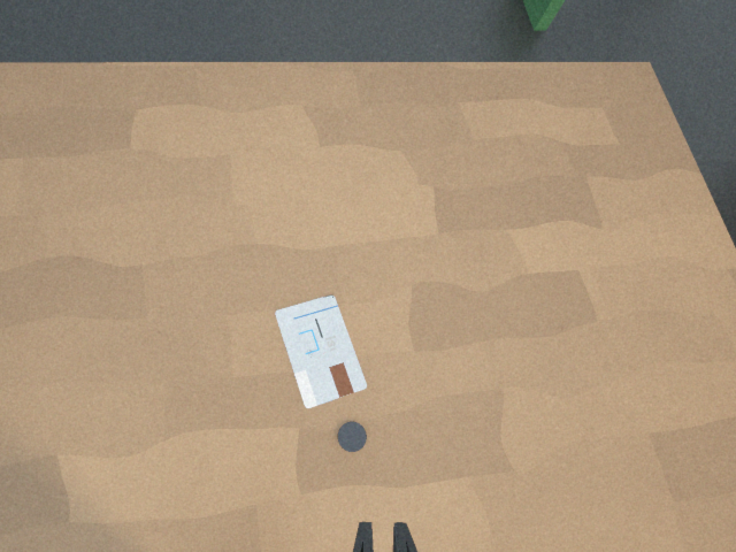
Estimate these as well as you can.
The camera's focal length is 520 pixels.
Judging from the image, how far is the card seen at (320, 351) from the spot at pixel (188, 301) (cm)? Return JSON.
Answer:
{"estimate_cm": 11.8}
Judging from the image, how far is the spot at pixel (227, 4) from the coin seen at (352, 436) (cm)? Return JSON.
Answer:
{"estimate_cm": 142.4}
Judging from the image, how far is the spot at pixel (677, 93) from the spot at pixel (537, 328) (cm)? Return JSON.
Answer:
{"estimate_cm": 155.1}
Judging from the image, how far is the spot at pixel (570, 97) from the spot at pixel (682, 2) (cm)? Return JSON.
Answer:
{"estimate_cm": 167.1}
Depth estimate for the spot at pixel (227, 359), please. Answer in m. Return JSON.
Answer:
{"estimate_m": 0.414}
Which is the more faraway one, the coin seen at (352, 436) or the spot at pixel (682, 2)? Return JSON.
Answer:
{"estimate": "spot at pixel (682, 2)"}
